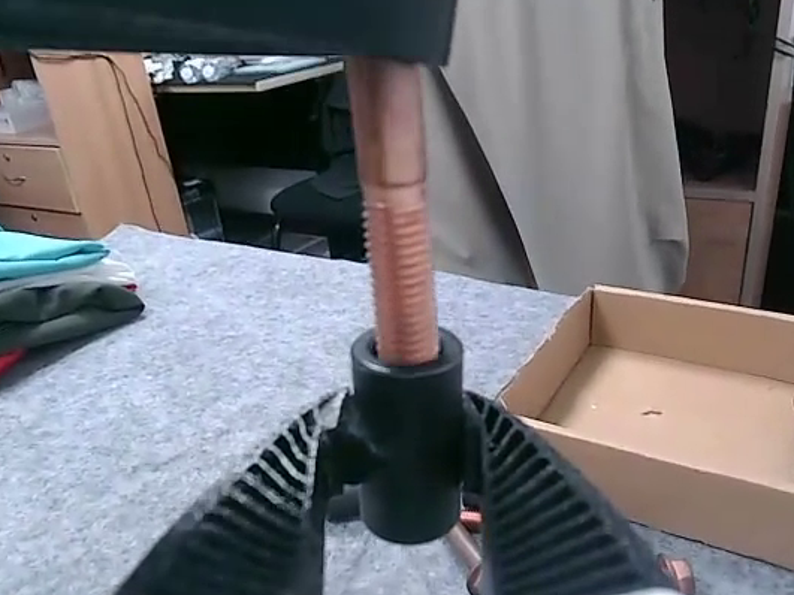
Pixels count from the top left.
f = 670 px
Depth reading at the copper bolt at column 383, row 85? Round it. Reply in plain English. The copper bolt at column 383, row 85 sits about 10 centimetres away.
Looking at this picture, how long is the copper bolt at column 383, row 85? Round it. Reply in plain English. I'd say 5 centimetres.
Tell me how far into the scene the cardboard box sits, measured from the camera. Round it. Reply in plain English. That's 39 centimetres.
